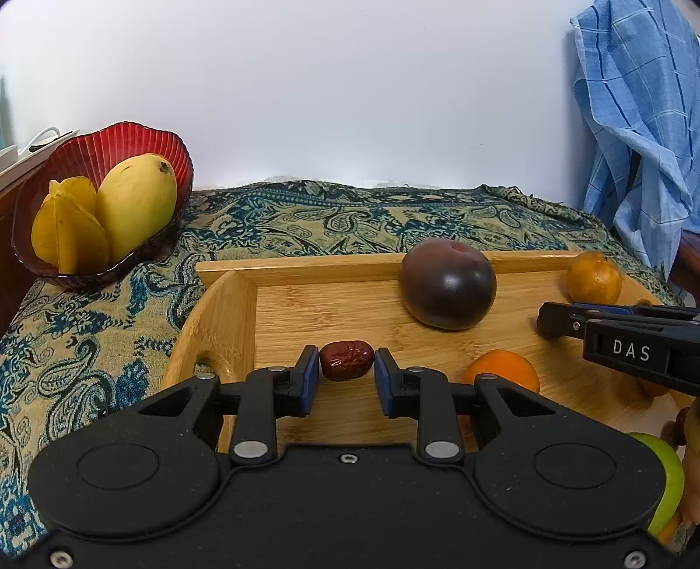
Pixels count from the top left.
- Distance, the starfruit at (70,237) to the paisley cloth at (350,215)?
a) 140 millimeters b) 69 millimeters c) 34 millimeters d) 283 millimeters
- d
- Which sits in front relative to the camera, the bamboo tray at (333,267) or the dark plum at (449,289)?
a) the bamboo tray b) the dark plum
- b
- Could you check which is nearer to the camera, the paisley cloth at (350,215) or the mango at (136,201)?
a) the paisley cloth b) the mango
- b
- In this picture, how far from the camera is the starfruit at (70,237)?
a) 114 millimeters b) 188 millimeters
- b
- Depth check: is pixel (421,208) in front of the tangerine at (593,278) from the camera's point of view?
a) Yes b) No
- b
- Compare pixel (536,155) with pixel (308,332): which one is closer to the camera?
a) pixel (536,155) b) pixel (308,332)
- b
